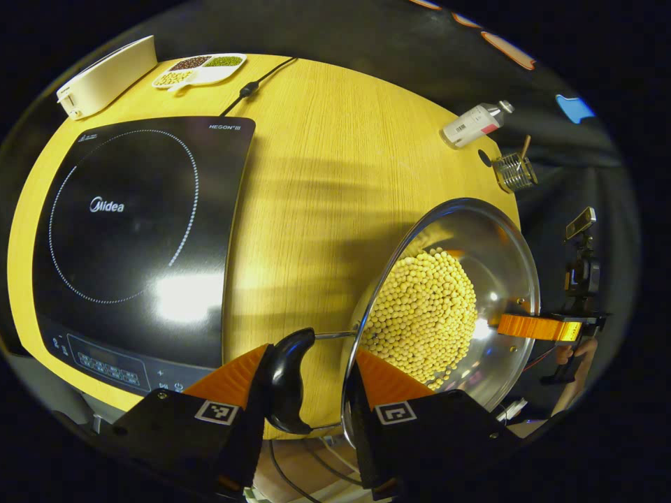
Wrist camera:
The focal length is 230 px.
[request] Distance of the pot seen at (455, 293) from the lens, in millimeters? No need to be exact.
[reply] 214
[request] Please tell me the depth of the wooden table seen at (315, 161) as seen from the camera. Use millimeters. No need to be exact.
[reply] 263
[request] Pixel (248, 214) and pixel (183, 373): which one is nearer to the camera?
[reply] pixel (183, 373)
